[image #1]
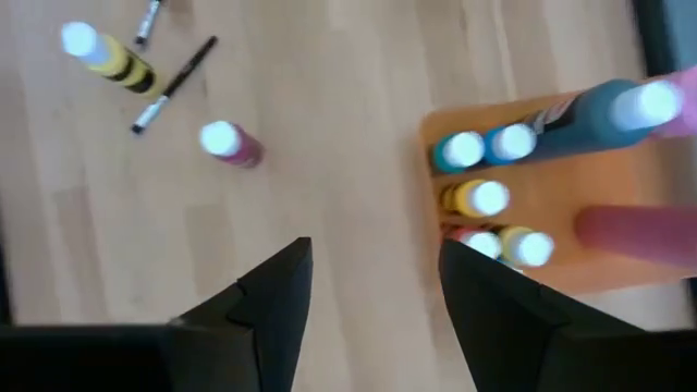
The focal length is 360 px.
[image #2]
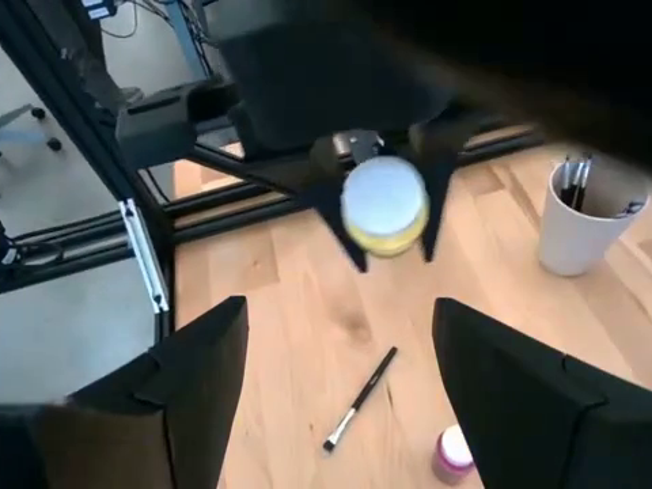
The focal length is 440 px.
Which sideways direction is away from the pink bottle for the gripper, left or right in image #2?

left

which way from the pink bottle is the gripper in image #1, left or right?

left

